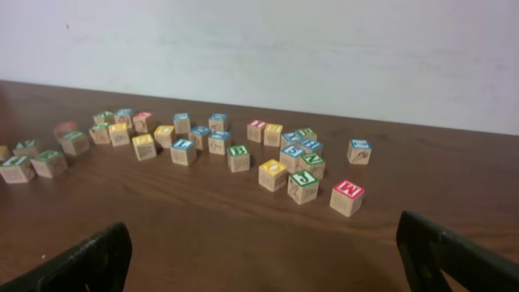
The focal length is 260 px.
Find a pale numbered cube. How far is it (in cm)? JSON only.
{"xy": [346, 193], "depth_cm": 33.0}
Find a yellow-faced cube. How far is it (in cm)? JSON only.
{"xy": [272, 169], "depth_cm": 37.4}
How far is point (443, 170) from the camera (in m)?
0.425
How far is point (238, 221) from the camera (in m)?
0.329
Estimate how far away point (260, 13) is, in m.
0.543
